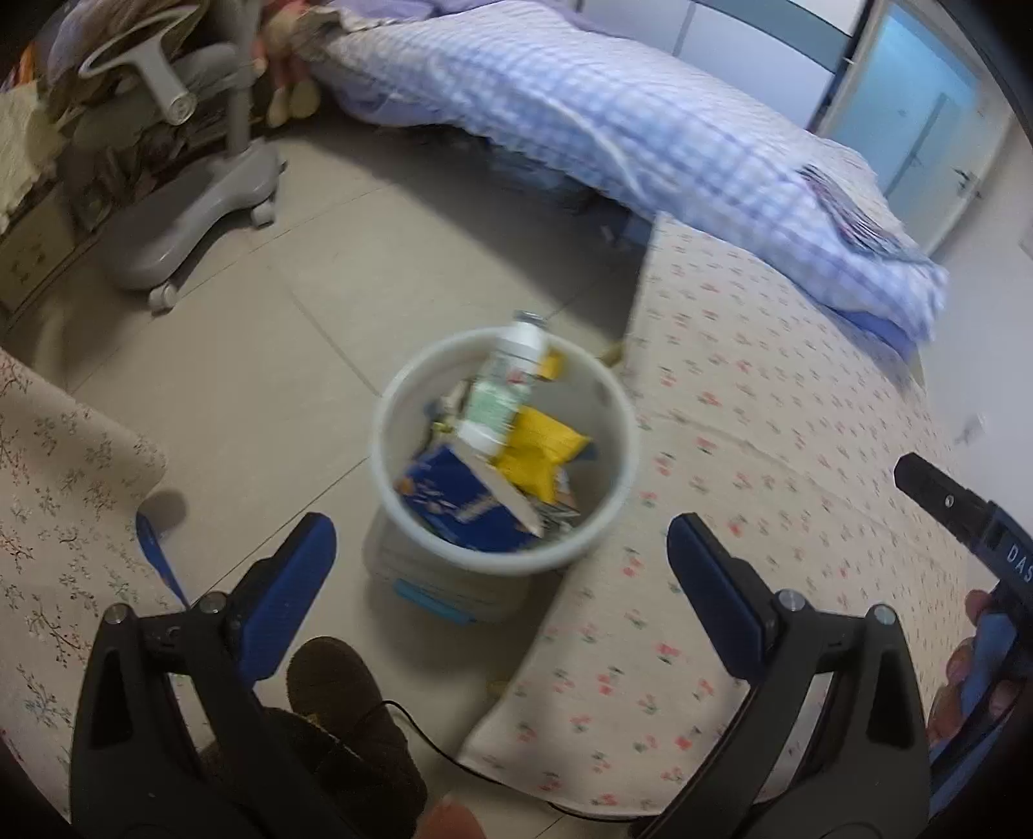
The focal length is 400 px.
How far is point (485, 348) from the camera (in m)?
0.324
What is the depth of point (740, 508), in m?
0.254
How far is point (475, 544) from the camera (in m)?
0.272
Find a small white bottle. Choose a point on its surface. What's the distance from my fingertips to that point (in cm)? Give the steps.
Where the fingertips would meet: pixel (500, 510), depth ≈ 13.1 cm
Small white bottle: pixel (503, 383), depth ≈ 29.1 cm
Ahead = object depth − fingertip depth = 29.1 − 13.1 = 16.0 cm
Right of the fingertips ≈ 0.2 cm
Down from the fingertips ≈ -5.2 cm
Total distance = √(ahead² + right² + down²) = √(16.0² + 0.2² + (-5.2)²) = 16.8 cm
